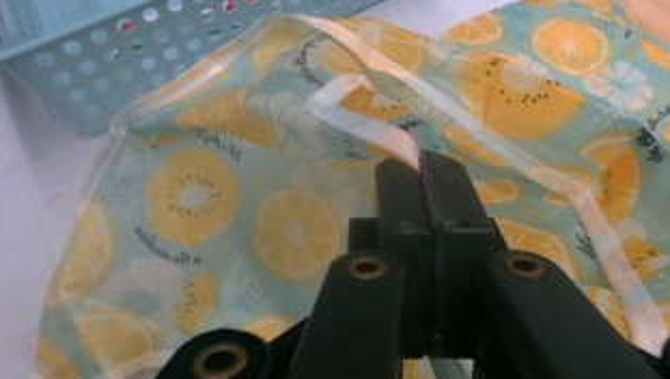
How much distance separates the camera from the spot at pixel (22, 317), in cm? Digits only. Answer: 26.2
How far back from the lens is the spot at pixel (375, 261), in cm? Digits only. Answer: 7.4
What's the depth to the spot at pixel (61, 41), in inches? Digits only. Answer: 10.1
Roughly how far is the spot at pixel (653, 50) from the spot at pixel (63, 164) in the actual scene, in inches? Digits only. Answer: 15.5
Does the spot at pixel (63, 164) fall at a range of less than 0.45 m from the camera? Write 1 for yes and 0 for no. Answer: 1
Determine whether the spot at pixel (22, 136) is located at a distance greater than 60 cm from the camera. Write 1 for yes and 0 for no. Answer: 0
